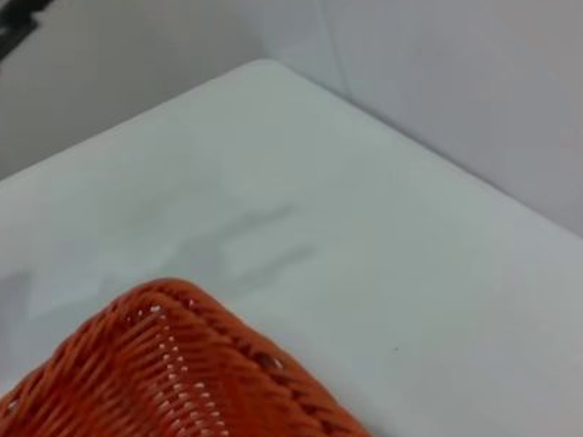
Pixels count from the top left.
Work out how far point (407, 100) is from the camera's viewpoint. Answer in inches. The depth is 26.7 in.
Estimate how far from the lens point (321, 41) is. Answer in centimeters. The depth is 78.4 cm.
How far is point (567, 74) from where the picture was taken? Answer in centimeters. I'd estimate 46.2 cm.
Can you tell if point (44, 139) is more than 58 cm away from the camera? Yes.
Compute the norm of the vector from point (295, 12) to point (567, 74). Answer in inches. Roughly 15.3 in in a straight line.
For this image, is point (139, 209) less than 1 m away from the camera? Yes.
